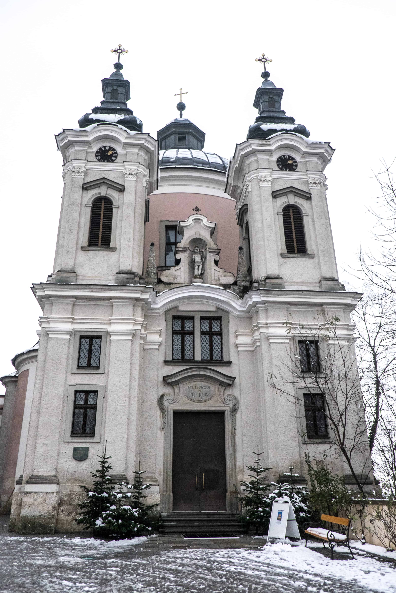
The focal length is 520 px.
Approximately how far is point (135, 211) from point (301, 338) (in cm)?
706

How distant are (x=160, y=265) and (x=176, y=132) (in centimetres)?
1588

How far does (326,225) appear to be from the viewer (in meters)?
18.5

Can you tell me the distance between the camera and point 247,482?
1487 cm

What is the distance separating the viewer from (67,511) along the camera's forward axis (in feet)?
44.6

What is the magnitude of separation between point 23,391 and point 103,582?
1322 cm

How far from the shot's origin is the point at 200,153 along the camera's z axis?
2892 centimetres

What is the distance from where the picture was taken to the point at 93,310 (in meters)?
16.3

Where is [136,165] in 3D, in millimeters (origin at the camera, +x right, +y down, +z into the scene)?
(-2192, -4691, 18734)

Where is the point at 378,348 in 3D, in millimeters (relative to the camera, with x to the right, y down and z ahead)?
(4701, 1359, 13664)

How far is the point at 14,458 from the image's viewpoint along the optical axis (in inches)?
736

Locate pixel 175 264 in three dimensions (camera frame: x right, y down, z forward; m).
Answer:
(-0.89, -1.26, 20.45)

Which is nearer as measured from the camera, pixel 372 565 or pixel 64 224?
pixel 372 565

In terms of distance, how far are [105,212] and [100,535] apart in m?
10.4

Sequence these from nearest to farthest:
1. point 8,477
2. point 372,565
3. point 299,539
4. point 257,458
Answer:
point 372,565 < point 299,539 < point 257,458 < point 8,477

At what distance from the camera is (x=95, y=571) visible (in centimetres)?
849

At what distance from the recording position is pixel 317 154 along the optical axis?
774 inches

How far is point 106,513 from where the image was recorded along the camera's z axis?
12227 mm

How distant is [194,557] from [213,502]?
5443 millimetres

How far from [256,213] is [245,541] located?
10.8 m

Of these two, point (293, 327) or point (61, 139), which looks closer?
point (293, 327)

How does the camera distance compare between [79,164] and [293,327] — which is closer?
[293,327]

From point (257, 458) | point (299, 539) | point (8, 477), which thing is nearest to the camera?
point (299, 539)
